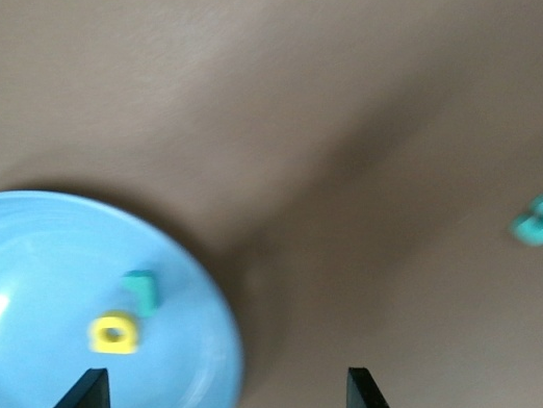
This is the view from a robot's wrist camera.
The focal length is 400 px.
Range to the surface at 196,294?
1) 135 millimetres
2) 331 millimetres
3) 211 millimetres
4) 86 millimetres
3)
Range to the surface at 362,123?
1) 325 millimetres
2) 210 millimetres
2)
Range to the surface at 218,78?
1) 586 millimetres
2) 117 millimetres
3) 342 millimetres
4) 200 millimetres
4)
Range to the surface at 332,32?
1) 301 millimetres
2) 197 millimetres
2)
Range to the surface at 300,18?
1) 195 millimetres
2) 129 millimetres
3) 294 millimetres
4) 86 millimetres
1)
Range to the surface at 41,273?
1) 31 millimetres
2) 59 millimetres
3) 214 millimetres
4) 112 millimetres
3)
